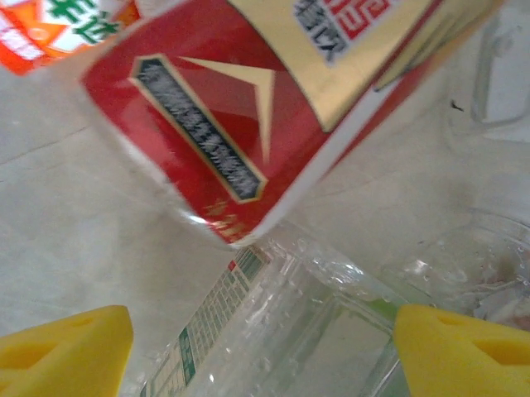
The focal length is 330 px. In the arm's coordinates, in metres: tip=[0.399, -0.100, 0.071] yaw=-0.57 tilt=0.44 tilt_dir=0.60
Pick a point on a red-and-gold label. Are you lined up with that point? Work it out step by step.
Red-and-gold label: pixel (216, 107)
Spot straight below the gripper: (241, 274)
Error right in the picture ≈ -0.014 m
Error up in the picture ≈ 0.057 m
Picture right, in the arm's axes = (cos(yaw), sin(yaw)) = (cos(-0.57), sin(-0.57)) = (0.842, -0.540)
Picture up, in the arm's axes = (-sin(yaw), cos(yaw)) = (0.540, 0.842)
Move = error right × picture right + error up × picture up = -0.014 × (0.842, -0.540) + 0.057 × (0.540, 0.842) = (0.019, 0.056) m
New position = tip + move = (0.399, -0.100) + (0.019, 0.056) = (0.418, -0.044) m
Distance to move = √(0.019² + 0.056²) = 0.059 m
Lined up (within 0.02 m)? 0.059 ≥ 0.02, so no
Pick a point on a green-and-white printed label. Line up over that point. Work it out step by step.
Green-and-white printed label: pixel (210, 316)
Spot straight below the gripper: (241, 274)
Error right in the picture ≈ -0.014 m
Error up in the picture ≈ -0.017 m
Picture right, in the arm's axes = (cos(yaw), sin(yaw)) = (cos(-0.57), sin(-0.57)) = (0.842, -0.540)
Picture up, in the arm's axes = (-sin(yaw), cos(yaw)) = (0.540, 0.842)
Move = error right × picture right + error up × picture up = -0.014 × (0.842, -0.540) + (-0.017) × (0.540, 0.842) = (-0.021, -0.007) m
New position = tip + move = (0.399, -0.100) + (-0.021, -0.007) = (0.378, -0.107) m
Distance to move = √((-0.021)² + (-0.007)²) = 0.022 m
Lined up to begin with (within 0.02 m)? 0.022 ≥ 0.02, so no
